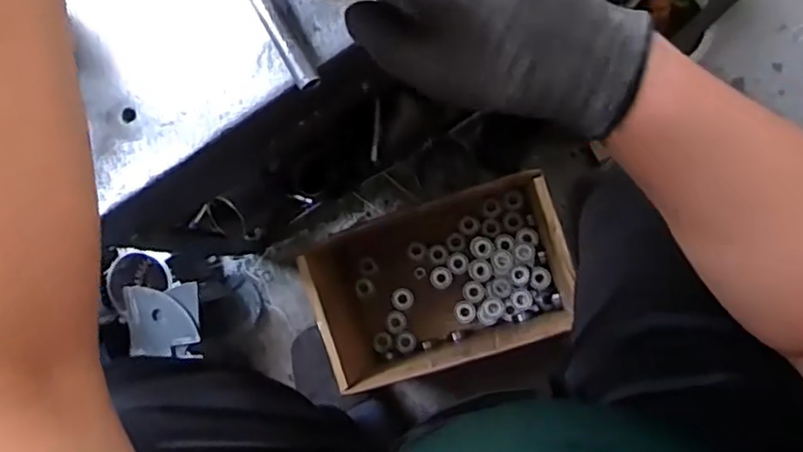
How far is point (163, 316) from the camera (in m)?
0.856
